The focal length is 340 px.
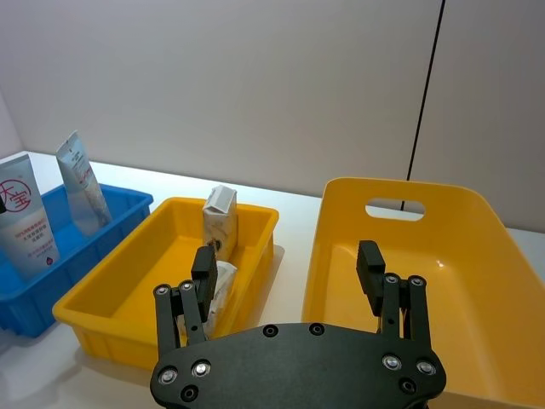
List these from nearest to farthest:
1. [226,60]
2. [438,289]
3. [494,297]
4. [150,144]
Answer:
[494,297] → [438,289] → [226,60] → [150,144]

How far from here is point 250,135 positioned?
2.098 feet

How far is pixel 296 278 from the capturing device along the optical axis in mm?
466

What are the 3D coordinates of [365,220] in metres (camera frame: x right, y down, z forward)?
(0.134, 0.024, 0.488)

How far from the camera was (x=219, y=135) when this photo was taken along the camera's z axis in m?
0.661

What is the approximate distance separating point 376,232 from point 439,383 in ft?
1.331

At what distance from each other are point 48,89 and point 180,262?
555 millimetres

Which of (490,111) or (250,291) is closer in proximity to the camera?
(250,291)

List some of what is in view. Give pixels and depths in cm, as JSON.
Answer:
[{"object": "white tube", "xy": [21, 226], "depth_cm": 38.2}, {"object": "bluish tube", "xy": [83, 184], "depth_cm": 44.8}]

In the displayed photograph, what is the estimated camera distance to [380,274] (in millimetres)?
162

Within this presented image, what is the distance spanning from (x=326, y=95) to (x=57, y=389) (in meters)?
0.526

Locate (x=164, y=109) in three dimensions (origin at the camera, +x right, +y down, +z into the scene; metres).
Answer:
(-0.218, -0.189, 0.667)

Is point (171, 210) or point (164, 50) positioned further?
point (164, 50)

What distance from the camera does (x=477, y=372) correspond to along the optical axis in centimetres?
34.6

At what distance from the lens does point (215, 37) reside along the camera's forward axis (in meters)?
0.560

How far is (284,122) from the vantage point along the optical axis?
605mm

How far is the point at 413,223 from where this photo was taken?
18.76 inches

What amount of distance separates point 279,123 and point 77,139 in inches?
12.84
